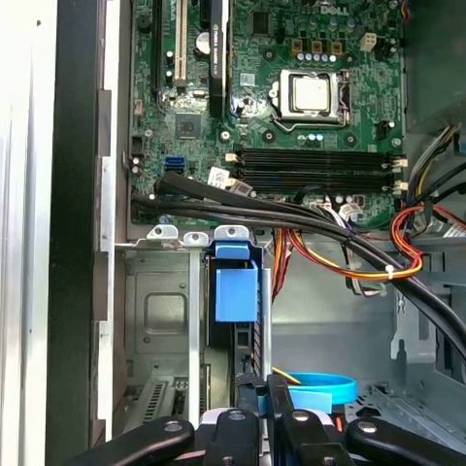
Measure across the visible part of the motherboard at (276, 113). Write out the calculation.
Real span ~ 24.4 cm
Opposite edges: (132, 113), (402, 113)
Span in the image = 402 - 132 = 270 px
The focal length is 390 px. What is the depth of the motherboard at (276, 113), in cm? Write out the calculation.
Distance from the camera = focal length * real span / span in the image = 390 * 24.4 / 270 = 35.2 cm
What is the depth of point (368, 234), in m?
0.34
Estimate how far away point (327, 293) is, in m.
0.35
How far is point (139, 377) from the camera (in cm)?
32.9
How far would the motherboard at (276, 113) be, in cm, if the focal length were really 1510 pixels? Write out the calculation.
Distance from the camera = focal length * real span / span in the image = 1510 * 24.4 / 270 = 136.5 cm
